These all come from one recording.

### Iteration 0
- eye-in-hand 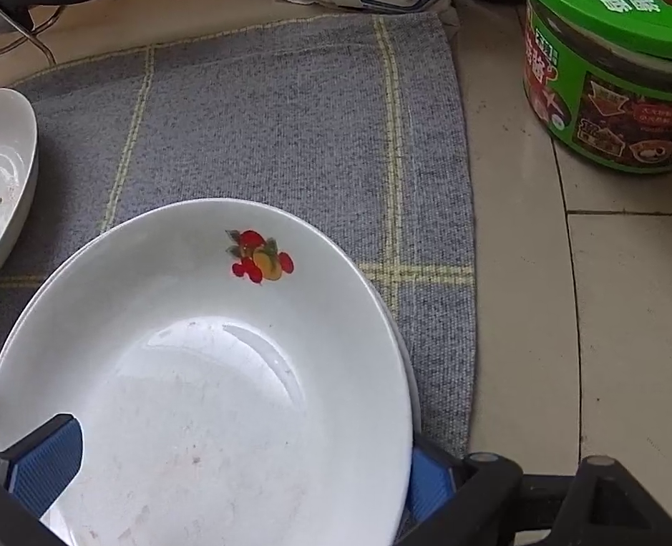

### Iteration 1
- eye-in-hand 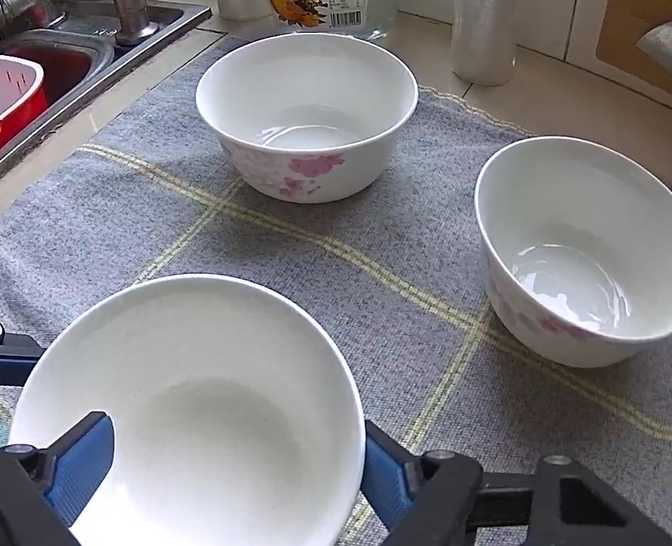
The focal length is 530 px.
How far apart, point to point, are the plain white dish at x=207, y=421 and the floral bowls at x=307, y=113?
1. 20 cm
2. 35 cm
1
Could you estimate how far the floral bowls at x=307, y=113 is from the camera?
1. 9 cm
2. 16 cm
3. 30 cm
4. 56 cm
3
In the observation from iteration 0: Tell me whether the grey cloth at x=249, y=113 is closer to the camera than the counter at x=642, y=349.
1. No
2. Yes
1
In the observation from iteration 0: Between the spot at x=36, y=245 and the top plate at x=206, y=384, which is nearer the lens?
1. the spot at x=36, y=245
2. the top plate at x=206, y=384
2
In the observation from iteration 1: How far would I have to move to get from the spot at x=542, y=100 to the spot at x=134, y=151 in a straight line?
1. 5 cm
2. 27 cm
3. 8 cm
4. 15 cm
2
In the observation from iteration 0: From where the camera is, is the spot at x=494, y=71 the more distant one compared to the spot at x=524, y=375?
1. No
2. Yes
2
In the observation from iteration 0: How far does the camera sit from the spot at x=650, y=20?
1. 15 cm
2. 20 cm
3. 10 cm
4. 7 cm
1
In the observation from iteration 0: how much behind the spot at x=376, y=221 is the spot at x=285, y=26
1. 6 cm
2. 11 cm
1
